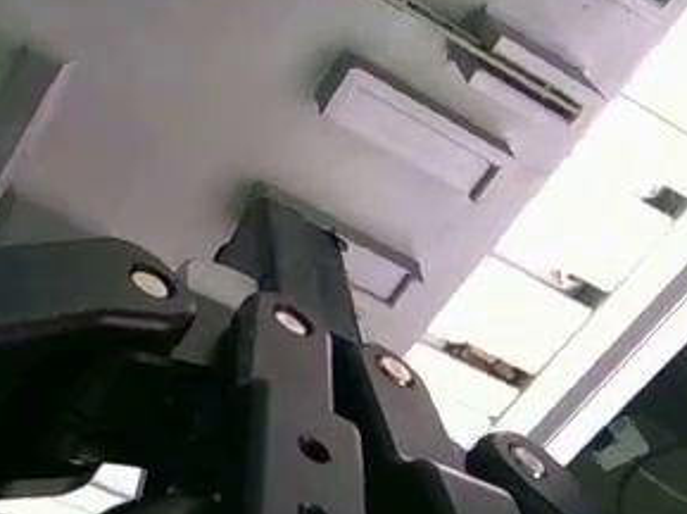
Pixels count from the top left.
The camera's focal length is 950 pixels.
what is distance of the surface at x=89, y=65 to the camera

About 10.6 in

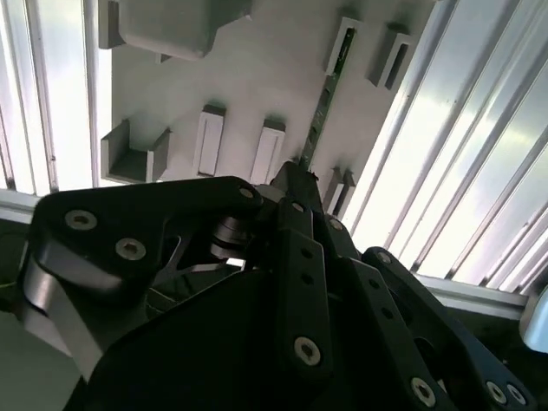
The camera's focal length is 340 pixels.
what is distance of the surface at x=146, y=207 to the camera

About 3.4 in

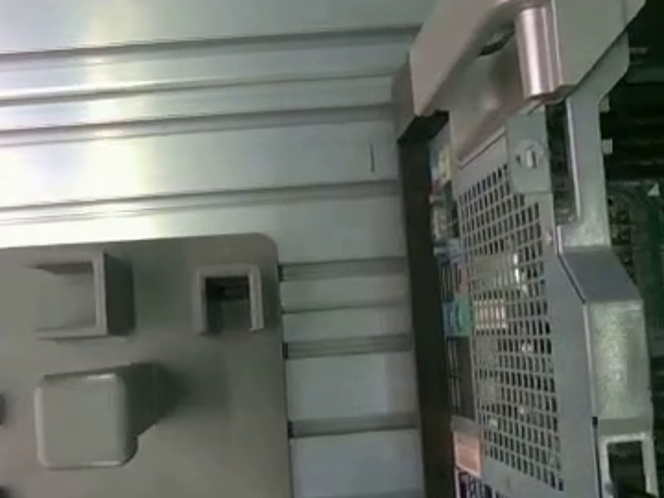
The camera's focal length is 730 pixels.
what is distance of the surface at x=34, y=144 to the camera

About 14.4 in

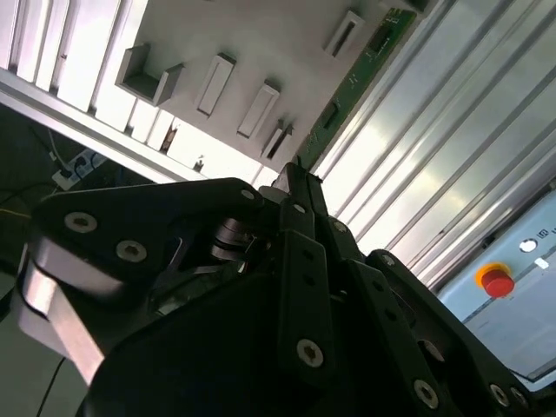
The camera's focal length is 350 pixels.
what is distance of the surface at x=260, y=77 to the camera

About 12.4 in

